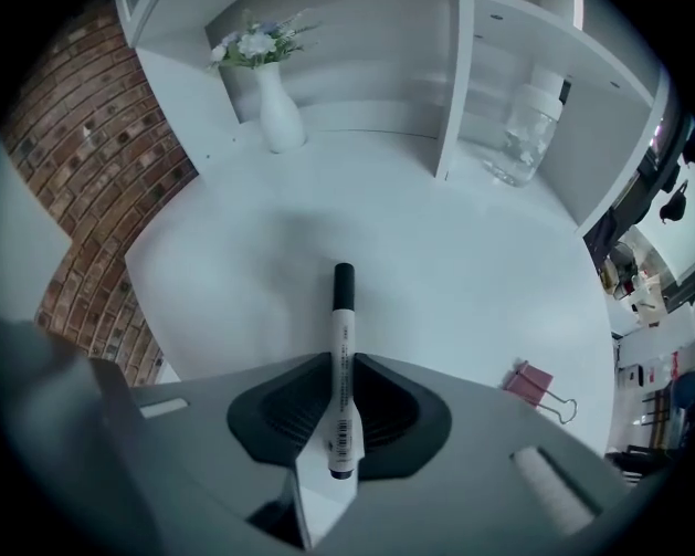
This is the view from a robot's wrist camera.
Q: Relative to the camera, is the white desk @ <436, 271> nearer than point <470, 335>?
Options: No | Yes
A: No
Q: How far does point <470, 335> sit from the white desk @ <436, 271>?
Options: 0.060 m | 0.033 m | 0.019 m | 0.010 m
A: 0.060 m
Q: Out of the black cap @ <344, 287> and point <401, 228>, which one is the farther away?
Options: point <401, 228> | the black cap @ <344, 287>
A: point <401, 228>
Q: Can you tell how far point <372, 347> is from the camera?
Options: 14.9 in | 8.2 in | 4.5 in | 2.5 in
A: 4.5 in
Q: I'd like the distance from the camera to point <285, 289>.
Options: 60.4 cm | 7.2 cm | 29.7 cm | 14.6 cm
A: 14.6 cm
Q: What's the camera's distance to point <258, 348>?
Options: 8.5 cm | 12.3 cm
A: 12.3 cm
